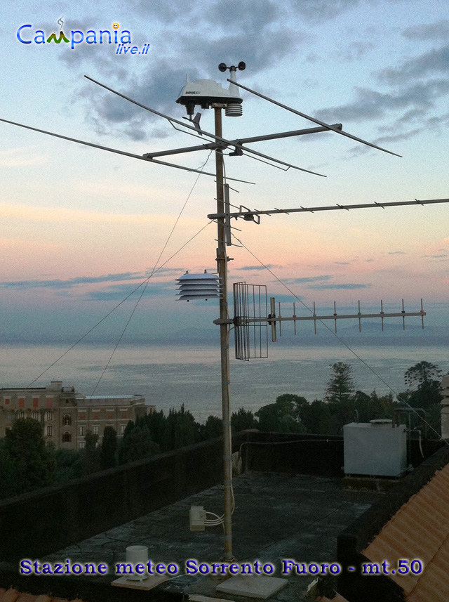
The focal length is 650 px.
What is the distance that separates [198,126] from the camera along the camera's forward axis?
7078mm

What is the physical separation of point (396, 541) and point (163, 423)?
150ft

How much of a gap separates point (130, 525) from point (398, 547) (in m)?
3.88

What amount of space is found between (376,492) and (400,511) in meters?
3.41

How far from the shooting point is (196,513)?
6930mm

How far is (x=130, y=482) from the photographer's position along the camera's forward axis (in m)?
9.56

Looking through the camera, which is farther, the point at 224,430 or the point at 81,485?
the point at 81,485

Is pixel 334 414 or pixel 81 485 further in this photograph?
pixel 334 414

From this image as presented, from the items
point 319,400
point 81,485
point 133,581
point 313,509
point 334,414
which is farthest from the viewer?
point 319,400

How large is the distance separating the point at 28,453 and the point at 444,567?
4973cm

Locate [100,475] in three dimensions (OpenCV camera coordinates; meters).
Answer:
(-1.72, 2.43, 9.09)

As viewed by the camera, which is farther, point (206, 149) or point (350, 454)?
point (350, 454)

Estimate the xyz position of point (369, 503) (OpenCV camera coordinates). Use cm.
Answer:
(242, 337, 1089)

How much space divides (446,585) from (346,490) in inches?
187

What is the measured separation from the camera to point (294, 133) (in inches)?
265

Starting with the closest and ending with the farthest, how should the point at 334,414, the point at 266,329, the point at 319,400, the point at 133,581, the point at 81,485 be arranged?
1. the point at 133,581
2. the point at 266,329
3. the point at 81,485
4. the point at 334,414
5. the point at 319,400

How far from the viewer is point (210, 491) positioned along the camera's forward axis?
11250 millimetres

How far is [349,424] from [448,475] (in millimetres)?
2371

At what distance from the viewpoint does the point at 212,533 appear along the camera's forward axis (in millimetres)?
8930

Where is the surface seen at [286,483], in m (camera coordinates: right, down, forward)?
(1.16, 3.42, 12.23)

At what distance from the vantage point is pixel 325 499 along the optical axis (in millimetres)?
11070

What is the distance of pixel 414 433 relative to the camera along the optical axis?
12828mm

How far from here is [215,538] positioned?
8711 mm
